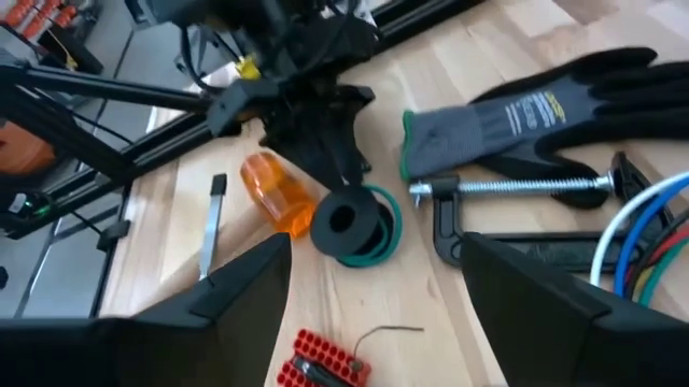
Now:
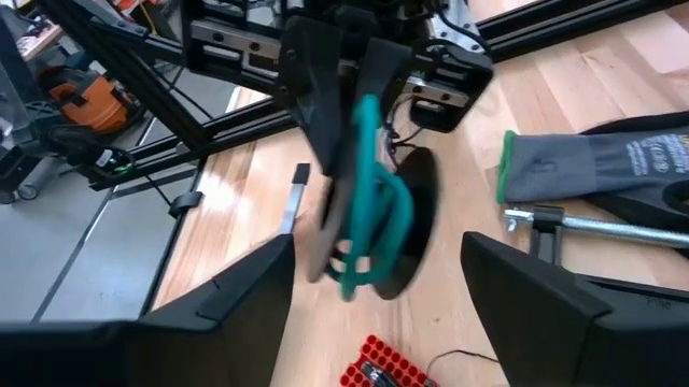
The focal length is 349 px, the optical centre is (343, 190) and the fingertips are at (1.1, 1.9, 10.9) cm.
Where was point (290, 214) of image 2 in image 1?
[211, 228]
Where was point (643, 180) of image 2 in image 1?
[520, 138]
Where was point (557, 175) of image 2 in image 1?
[449, 146]
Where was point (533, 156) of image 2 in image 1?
[429, 131]
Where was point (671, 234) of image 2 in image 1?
[546, 183]
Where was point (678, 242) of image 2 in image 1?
[553, 189]
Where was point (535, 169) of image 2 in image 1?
[431, 143]
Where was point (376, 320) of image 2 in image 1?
[306, 313]
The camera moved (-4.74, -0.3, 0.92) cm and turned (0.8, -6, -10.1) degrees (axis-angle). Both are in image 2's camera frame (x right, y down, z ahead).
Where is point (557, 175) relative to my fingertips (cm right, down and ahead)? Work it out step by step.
Match in image 1: (449, 146)
Lens distortion: small
Corrected for the turn = (449, 146) rotated by (-0.8, 6, 10.1) degrees = (496, 173)
Disparity in x = 496 - 557 = -61 px
Pixels from centre = 496 - 343 = 153 px
Depth = (focal length * move right - pixels from centre * move ahead) / disparity = (349 * (-4.74) - 153 * 0.92) / (-61) = (-1654.26 - 140.76) / (-61) = -1795.02 / (-61) = 29.4 cm
Right of the camera ~ 18.3 cm
Down from the camera ~ -1.3 cm
Offset = (right, down, depth) - fingertips = (18.3, -1.3, 29.4) - (1.1, 1.9, 10.9) = (17.2, -3.2, 18.5) cm
If I closed now, would that point be between the fingertips? no
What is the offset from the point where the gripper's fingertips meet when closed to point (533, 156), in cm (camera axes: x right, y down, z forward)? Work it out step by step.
Match in image 1: (429, 131)
Lens distortion: small
Corrected for the turn = (429, 131) rotated by (-0.8, 6, 10.1) degrees = (478, 154)
Disparity in x = 478 - 533 = -55 px
Pixels from centre = 478 - 343 = 135 px
Depth = (focal length * move right - pixels from centre * move ahead) / disparity = (349 * (-4.74) - 135 * 0.92) / (-55) = (-1654.26 - 124.2) / (-55) = -1778.46 / (-55) = 32.3 cm
Right of the camera ~ 17.8 cm
Down from the camera ~ -3.2 cm
Offset = (right, down, depth) - fingertips = (17.8, -3.2, 32.3) - (1.1, 1.9, 10.9) = (16.7, -5.1, 21.4) cm
If I closed now, would that point be between the fingertips? no
